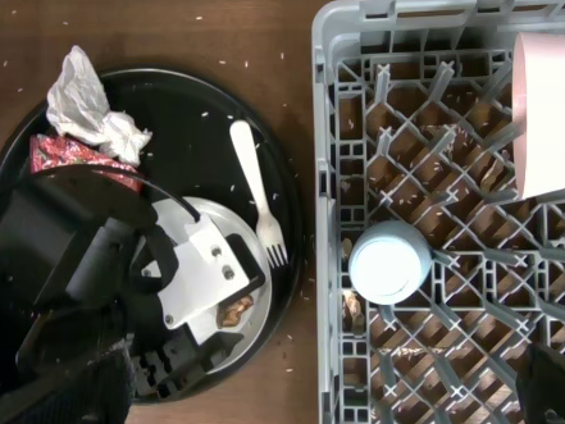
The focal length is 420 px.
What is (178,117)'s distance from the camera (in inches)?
18.50

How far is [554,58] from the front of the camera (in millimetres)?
245

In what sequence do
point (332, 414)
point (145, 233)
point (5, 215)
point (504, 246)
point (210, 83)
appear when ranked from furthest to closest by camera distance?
point (210, 83) > point (504, 246) > point (332, 414) > point (145, 233) > point (5, 215)

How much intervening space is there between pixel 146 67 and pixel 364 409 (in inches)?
16.80

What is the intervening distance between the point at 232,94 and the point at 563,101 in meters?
0.311

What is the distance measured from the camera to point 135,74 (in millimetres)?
469

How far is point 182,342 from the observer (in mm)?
311

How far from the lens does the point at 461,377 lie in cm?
40.3

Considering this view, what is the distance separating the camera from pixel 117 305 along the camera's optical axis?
279 millimetres

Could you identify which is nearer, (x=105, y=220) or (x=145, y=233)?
(x=105, y=220)

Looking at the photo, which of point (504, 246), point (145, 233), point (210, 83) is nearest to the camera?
point (145, 233)

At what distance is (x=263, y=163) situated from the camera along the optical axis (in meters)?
0.448

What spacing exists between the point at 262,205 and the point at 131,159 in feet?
0.508

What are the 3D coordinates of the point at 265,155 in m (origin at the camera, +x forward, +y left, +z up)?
(0.446, 0.016, 0.060)

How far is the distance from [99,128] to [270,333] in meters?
0.287

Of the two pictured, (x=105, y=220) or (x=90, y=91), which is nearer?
(x=105, y=220)

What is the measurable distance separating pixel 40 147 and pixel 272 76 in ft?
0.882

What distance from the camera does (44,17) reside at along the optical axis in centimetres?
51.2

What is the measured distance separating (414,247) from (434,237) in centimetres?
10.6

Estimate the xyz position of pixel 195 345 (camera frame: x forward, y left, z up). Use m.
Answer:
(0.312, 0.063, -0.098)

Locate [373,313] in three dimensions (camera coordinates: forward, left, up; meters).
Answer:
(0.415, -0.093, -0.102)

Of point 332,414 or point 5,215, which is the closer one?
point 5,215

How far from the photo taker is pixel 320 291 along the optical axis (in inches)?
13.29
